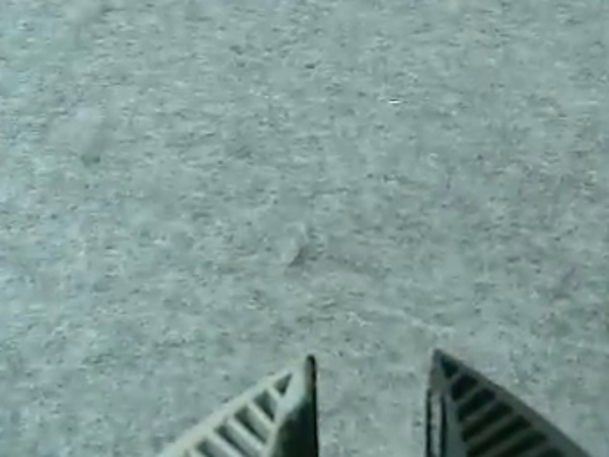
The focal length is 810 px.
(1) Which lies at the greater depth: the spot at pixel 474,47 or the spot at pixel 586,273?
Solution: the spot at pixel 474,47
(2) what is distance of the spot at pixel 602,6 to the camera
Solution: roughly 17.8 inches
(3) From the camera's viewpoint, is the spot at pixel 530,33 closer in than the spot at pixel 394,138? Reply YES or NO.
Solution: NO
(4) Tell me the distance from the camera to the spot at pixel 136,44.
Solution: roughly 17.4 inches
